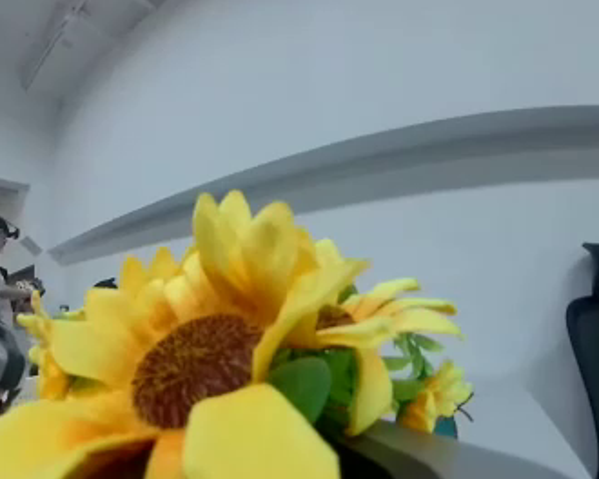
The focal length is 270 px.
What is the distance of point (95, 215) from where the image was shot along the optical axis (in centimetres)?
145.4

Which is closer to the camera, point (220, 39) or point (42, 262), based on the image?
point (220, 39)

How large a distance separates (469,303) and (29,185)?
3209mm

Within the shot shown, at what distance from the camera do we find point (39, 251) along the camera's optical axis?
1895 millimetres

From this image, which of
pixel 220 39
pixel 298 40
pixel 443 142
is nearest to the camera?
pixel 443 142

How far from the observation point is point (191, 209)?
49.89 inches

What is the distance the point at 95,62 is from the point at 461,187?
9.277 feet

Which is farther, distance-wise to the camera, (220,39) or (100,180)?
(100,180)

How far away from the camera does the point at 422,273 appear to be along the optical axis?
0.805 m

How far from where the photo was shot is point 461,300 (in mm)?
743

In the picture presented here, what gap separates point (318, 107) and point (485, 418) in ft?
3.117

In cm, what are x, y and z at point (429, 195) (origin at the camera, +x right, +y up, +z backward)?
(40.4, 14.4, -82.4)

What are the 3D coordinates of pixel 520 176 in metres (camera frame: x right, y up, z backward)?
(0.657, 0.201, -0.709)

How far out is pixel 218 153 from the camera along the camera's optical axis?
3.369 feet

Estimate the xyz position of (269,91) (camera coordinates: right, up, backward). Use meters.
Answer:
(-0.102, 0.547, -0.958)

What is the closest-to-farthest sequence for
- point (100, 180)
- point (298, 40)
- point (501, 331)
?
1. point (501, 331)
2. point (298, 40)
3. point (100, 180)

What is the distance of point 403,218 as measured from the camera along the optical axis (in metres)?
0.850

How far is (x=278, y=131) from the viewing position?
0.916 metres

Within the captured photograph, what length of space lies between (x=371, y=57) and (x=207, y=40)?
0.847m

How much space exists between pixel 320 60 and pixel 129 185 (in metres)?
1.098

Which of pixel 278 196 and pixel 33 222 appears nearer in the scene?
pixel 278 196

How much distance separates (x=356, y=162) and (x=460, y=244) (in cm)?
42.2

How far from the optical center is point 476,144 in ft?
2.523
